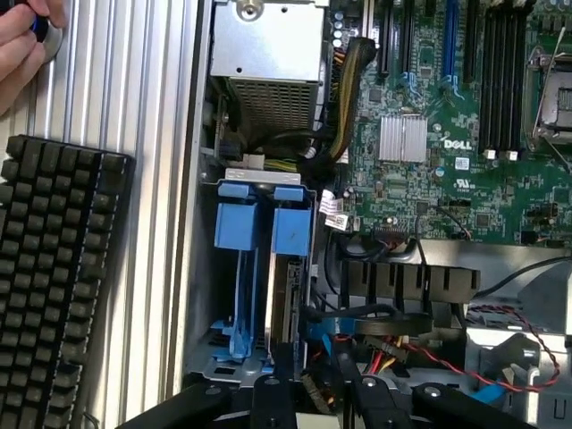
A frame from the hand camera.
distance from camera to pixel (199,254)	0.215 m.
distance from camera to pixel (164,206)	0.369 m.
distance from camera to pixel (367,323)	0.183 m.
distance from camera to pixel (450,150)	0.334 m.
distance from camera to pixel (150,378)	0.366 m.
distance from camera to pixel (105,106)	0.373 m.
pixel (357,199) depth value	0.334 m.
